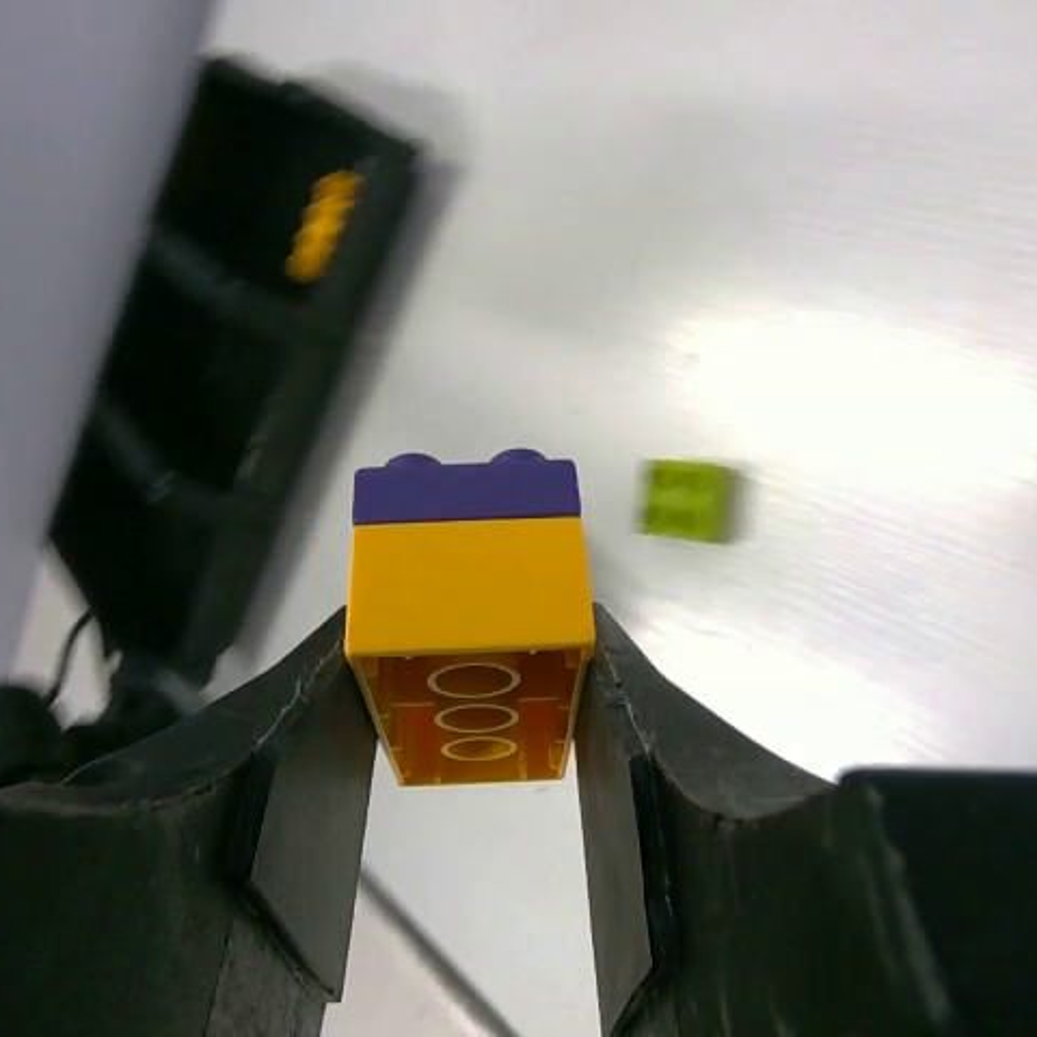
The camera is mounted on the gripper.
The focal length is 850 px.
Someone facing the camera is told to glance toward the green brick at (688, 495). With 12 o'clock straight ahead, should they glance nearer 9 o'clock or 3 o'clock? 9 o'clock.
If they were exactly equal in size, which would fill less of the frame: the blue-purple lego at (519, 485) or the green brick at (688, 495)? The green brick.
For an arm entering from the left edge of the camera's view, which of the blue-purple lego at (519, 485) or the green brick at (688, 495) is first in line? The blue-purple lego.
